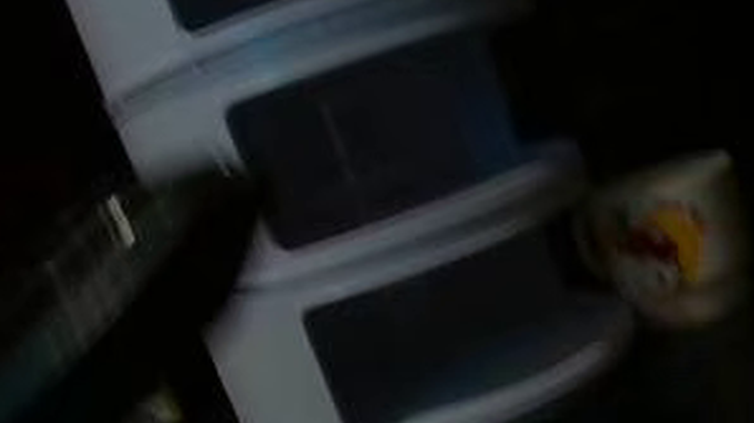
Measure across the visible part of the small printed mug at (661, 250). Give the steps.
Actual span ≈ 8.2 cm
Edges: (598, 266), (745, 230)
Span in pixels = √((745 - 598)² + (266 - 230)²) = 151 px
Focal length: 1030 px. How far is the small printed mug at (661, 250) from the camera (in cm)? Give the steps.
Distance = focal length × actual span / span in pixels = 1030 × 8.2 / 151 = 55.9 cm
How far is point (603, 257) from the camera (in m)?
0.579
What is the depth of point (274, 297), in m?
0.500
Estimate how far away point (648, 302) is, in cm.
56.8
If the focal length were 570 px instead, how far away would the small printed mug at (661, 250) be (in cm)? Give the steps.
Distance = focal length × actual span / span in pixels = 570 × 8.2 / 151 = 31.0 cm
